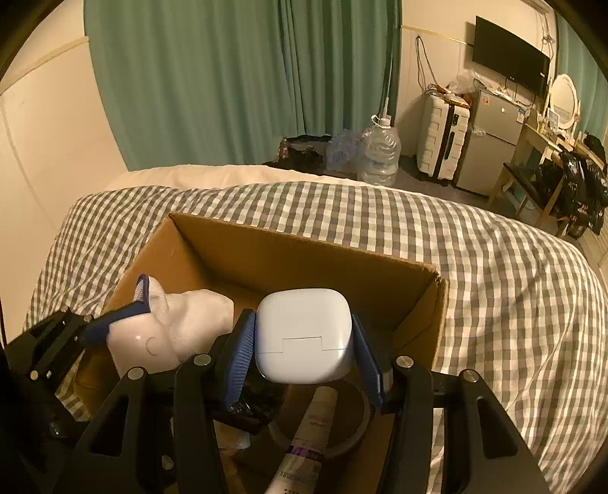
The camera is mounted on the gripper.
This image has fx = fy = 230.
Operator: Which lies at the greater depth: the white tube located at (x=315, y=426) or the grey-and-white checked cover located at (x=494, y=285)?
Options: the white tube | the grey-and-white checked cover
Robot: the grey-and-white checked cover
Operator: Is the white rounded-square case located at (x=304, y=342) further away from the camera than the small fridge located at (x=490, y=144)?
Options: No | Yes
Robot: No
Operator: is the open cardboard box located at (x=304, y=258) nearer to camera compared to the white suitcase located at (x=441, y=141)
Options: No | Yes
Robot: Yes
Operator: What's the depth to the surface at (x=412, y=243)?
Options: 11 centimeters | 24 centimeters
Robot: 24 centimeters
Operator: How far does the camera sit from the surface at (x=112, y=345)?
Options: 18 centimeters | 10 centimeters
Robot: 10 centimeters
